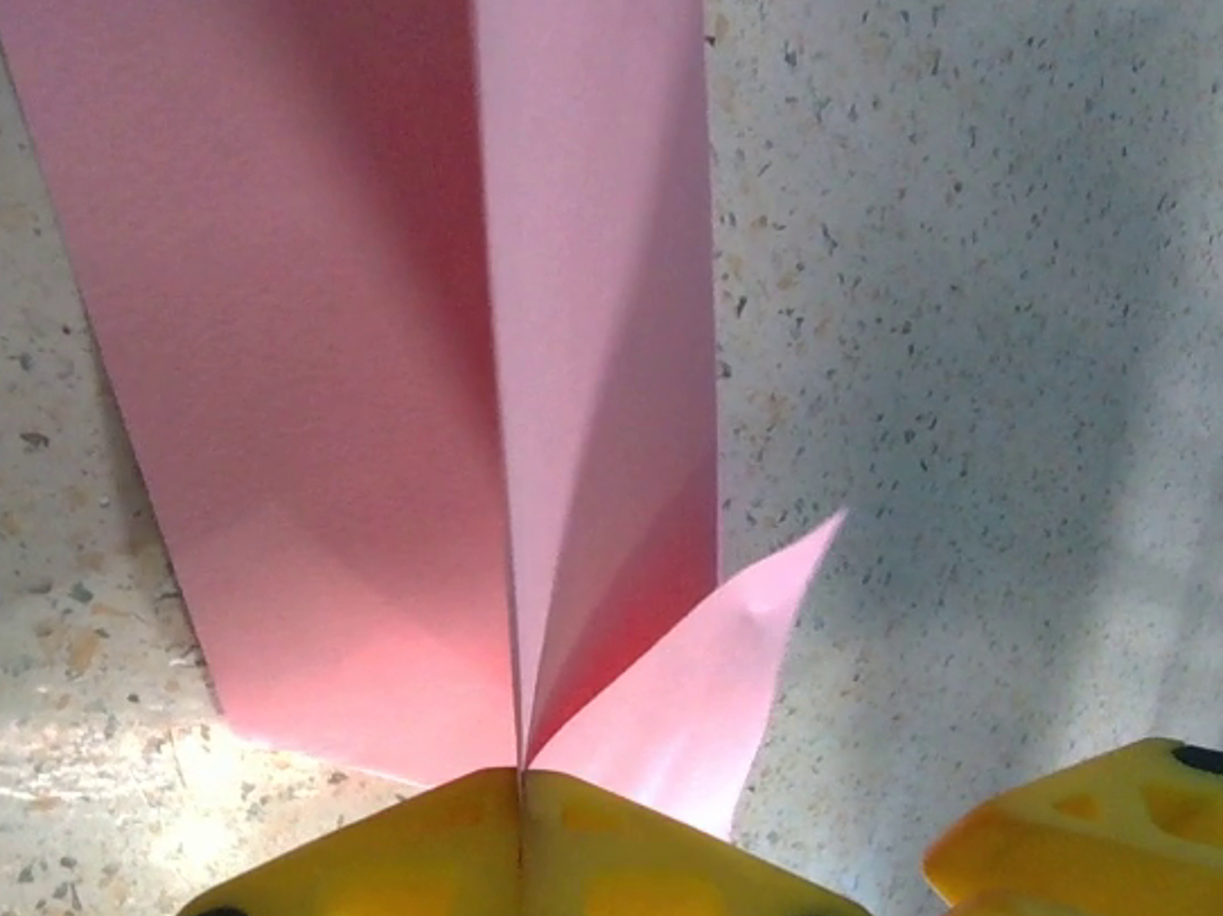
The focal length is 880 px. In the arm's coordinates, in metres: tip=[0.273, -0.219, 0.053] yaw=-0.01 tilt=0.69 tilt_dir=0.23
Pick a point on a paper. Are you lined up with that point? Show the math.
Paper: pixel (373, 296)
Spot straight below the gripper: (342, 670)
Error right in the image ≈ 0.007 m
Error up in the image ≈ 0.051 m
Image right, in the arm's axes = (cos(yaw), sin(yaw)) = (cos(-0.01), sin(-0.01)) = (1.000, -0.010)
Image up, in the arm's axes = (-sin(yaw), cos(yaw)) = (0.010, 1.000)
Move = error right × image right + error up × image up = 0.007 × (1.000, -0.010) + 0.051 × (0.010, 1.000) = (0.008, 0.051) m
Target = tip + move = (0.273, -0.219) + (0.008, 0.051) = (0.281, -0.168) m
Distance to move = √(0.008² + 0.051²) = 0.052 m
Lined up (within 0.02 m)? 0.052 ≥ 0.02, so no
